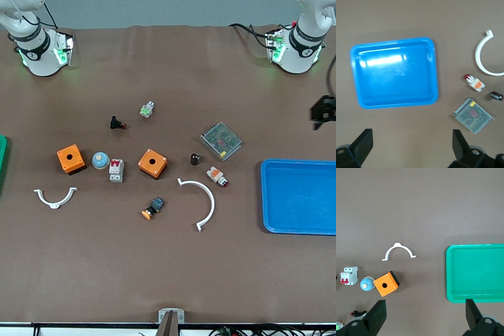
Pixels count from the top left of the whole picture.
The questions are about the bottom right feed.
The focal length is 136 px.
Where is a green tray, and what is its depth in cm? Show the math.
Location: (483, 272)
Endpoints: (483, 244), (484, 302)
Size in the image = sqrt((484 - 483)^2 + (302 - 244)^2) = 58 px
Real size ≈ 26.1 cm
Depth = focal length * real size / size in the image = 136 * 26.1 / 58 = 61.2 cm
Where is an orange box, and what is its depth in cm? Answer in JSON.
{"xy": [385, 284], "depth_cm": 57.6}
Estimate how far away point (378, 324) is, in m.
0.128
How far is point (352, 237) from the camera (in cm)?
61.3
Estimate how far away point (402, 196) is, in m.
0.591
